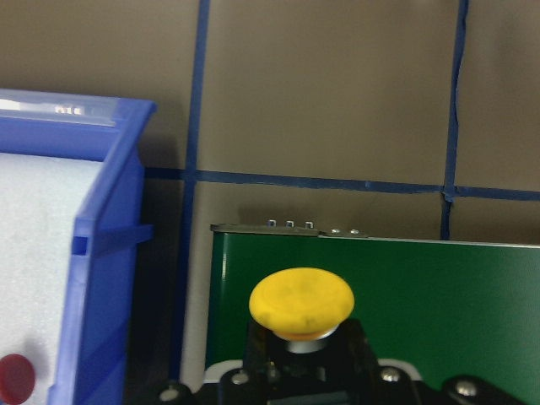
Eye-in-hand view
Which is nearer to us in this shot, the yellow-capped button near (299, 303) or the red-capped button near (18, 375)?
The yellow-capped button

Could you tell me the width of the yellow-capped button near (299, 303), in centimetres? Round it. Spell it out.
Four centimetres

